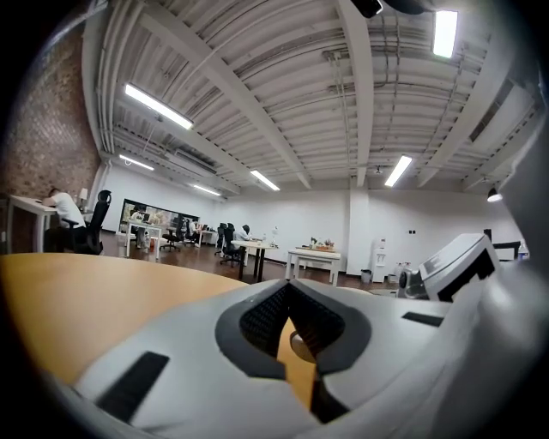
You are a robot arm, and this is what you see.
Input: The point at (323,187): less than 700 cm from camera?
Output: yes
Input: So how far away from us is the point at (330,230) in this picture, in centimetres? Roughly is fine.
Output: Looks like 347 cm.
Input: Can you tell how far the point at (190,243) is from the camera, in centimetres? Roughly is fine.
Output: Somewhere near 399 cm.
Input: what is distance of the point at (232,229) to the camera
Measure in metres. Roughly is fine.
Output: Estimated at 2.87 m.
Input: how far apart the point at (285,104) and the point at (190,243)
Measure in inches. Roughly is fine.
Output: My estimate is 188 in.
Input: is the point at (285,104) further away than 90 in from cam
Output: no
